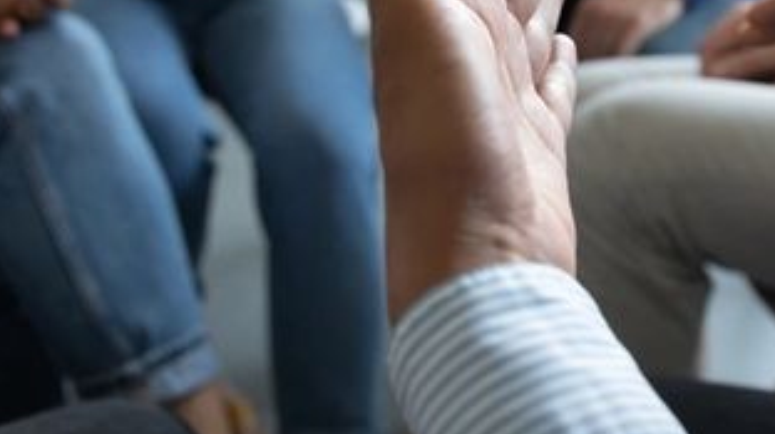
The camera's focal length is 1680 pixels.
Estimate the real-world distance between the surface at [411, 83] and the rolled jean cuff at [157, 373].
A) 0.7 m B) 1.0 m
A
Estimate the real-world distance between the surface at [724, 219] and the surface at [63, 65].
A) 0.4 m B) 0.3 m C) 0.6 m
C
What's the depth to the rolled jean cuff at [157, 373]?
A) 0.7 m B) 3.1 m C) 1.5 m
C
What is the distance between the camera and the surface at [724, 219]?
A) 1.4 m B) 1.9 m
A
